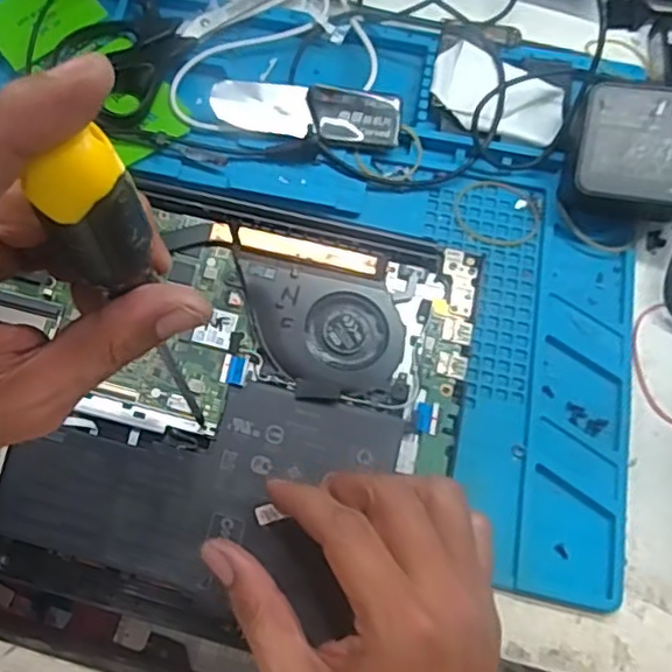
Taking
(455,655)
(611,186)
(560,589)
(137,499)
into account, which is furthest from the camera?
(611,186)

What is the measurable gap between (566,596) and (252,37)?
361 mm

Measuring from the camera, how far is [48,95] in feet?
0.504

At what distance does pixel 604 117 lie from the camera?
1.403 ft

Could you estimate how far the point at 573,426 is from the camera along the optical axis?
0.412 m

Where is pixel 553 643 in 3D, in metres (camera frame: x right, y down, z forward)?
(0.097, 0.149, 0.380)

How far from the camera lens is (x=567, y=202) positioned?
17.51 inches

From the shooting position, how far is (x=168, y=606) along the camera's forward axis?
335 mm

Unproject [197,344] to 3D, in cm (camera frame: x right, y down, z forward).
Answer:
(-7.8, 0.5, 37.4)

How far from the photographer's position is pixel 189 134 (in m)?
0.416

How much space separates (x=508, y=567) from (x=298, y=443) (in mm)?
119

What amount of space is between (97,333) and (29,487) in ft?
0.536

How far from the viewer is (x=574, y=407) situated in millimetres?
416

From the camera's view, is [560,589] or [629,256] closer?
[560,589]

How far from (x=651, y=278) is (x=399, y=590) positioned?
25.7 centimetres

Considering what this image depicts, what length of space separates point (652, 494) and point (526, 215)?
16.4 cm

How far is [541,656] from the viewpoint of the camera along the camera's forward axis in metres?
0.378

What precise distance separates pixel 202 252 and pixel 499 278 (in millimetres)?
170

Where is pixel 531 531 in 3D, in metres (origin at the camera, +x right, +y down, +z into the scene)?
(0.091, 0.098, 0.392)

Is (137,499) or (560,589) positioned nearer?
(137,499)

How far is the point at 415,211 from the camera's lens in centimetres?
43.7

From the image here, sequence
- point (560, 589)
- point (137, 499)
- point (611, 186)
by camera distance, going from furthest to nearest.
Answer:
point (611, 186) → point (560, 589) → point (137, 499)
